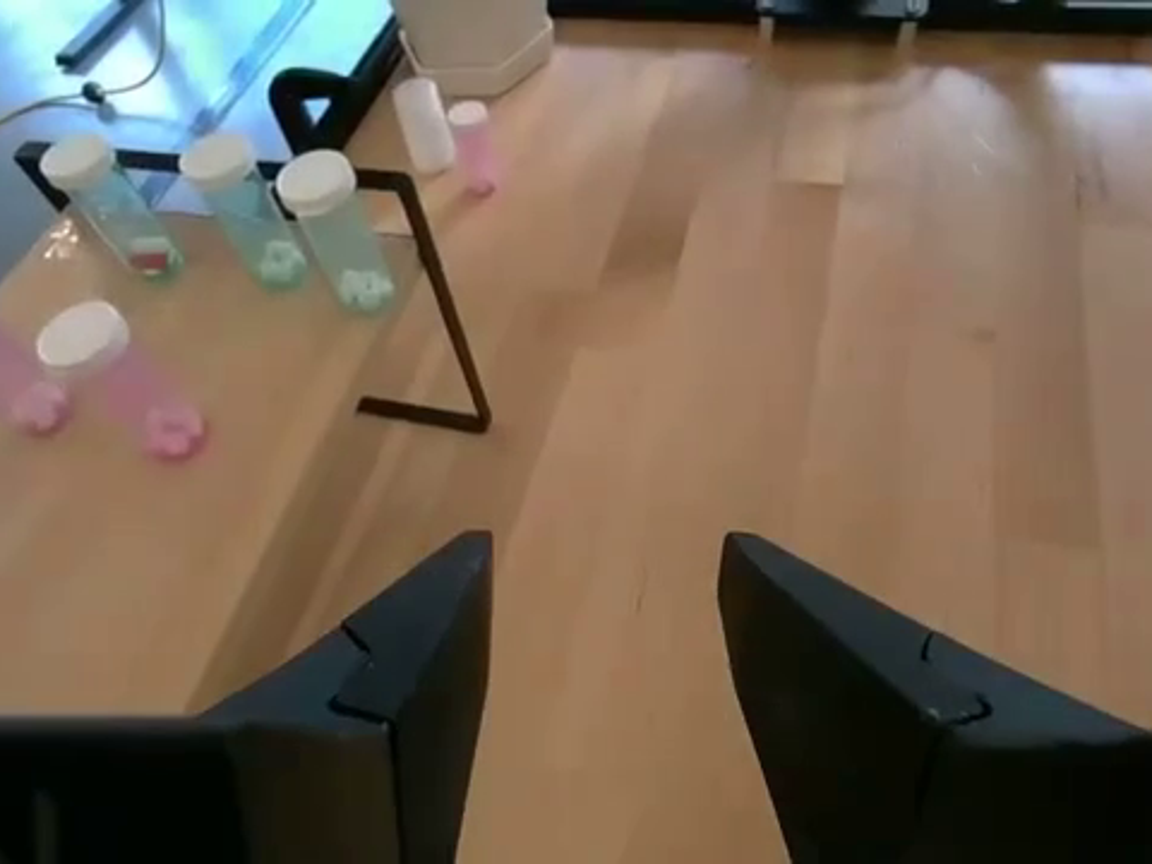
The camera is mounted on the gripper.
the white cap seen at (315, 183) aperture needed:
2.7 centimeters.
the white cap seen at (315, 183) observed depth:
27.1 centimeters.
